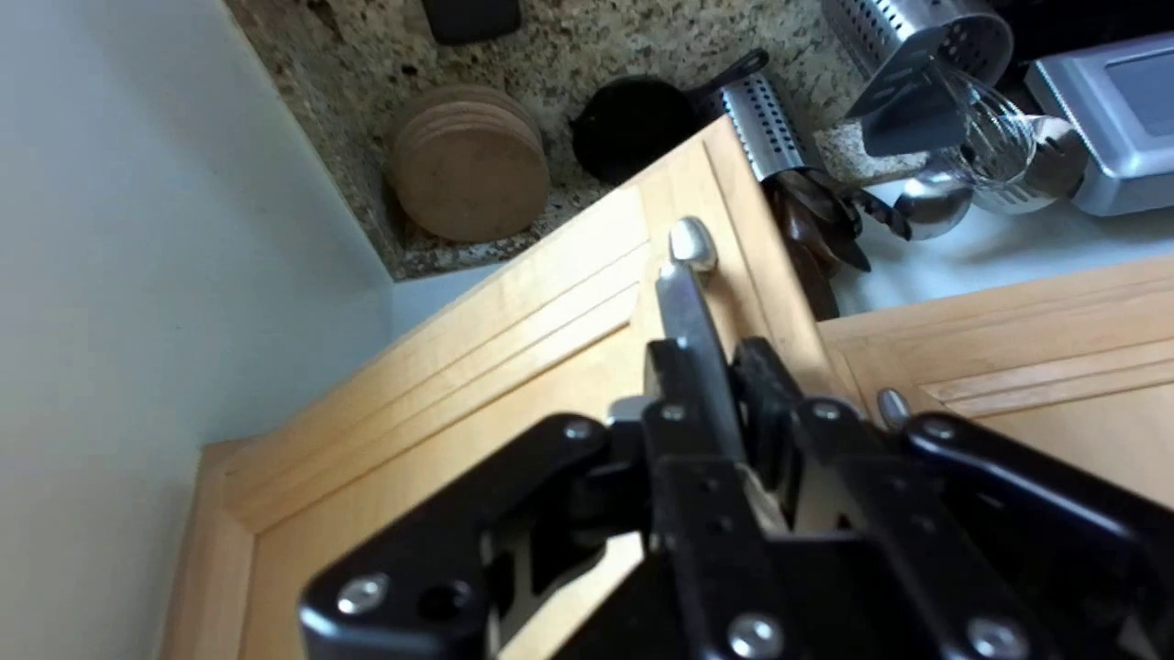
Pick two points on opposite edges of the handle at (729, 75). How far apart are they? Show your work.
Real size ≈ 10.3 cm
Endpoints: (690, 101), (767, 52)
Size in the image = √((767 − 690)² + (101 − 52)²) = 91 px
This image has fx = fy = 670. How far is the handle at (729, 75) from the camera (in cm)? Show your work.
Distance from the camera = focal length × real size / size in the image = 670 × 10.3 / 91 = 75.8 cm
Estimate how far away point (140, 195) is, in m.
0.417
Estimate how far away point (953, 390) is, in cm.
35.5
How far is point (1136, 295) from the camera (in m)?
0.363
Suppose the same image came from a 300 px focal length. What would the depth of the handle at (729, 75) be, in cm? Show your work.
Distance from the camera = focal length × real size / size in the image = 300 × 10.3 / 91 = 34.0 cm
